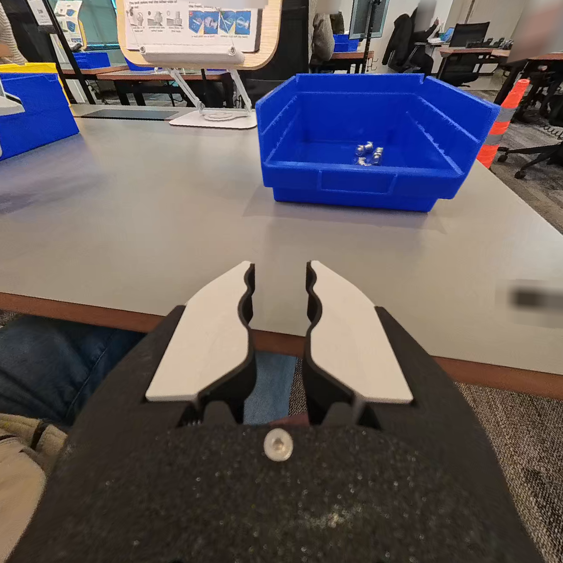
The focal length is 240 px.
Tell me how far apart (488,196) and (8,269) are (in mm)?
536

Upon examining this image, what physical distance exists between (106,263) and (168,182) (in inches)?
7.15

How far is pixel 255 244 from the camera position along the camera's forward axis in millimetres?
240

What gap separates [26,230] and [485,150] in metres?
2.02

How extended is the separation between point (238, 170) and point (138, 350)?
1.195ft

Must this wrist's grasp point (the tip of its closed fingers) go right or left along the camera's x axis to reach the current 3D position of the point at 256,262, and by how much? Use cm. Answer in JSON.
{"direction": "left", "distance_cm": 2.3}

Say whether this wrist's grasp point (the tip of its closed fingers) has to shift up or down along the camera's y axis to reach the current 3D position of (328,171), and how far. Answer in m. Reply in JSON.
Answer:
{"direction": "up", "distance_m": 0.105}

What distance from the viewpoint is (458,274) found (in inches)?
8.08

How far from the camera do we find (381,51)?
4780mm

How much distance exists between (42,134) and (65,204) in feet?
1.06

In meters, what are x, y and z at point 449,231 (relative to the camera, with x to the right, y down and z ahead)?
(0.179, -0.053, 0.251)

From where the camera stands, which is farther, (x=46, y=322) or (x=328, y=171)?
(x=46, y=322)

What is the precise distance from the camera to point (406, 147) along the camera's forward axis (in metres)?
0.39

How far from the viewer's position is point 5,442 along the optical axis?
0.22 meters

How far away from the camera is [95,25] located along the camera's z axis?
4865 millimetres

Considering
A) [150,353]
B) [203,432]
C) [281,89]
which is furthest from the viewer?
[281,89]

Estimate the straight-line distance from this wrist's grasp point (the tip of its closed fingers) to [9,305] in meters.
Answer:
0.25

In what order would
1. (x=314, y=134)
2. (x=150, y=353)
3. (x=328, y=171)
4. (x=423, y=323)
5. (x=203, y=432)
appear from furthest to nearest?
(x=314, y=134)
(x=328, y=171)
(x=423, y=323)
(x=150, y=353)
(x=203, y=432)

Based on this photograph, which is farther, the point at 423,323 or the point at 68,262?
the point at 68,262

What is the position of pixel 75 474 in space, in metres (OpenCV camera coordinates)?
(-0.042, 0.039, 0.048)

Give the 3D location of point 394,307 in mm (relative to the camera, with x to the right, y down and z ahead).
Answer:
(87, 20, 181)

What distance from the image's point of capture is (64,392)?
29.7 cm

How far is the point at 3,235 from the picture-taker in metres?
0.26

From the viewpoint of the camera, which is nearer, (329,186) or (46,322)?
(329,186)

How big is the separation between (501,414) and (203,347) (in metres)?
1.11

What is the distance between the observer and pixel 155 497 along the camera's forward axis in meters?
0.04

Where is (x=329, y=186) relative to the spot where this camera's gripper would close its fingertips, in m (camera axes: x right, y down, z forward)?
(0.053, -0.094, 0.116)
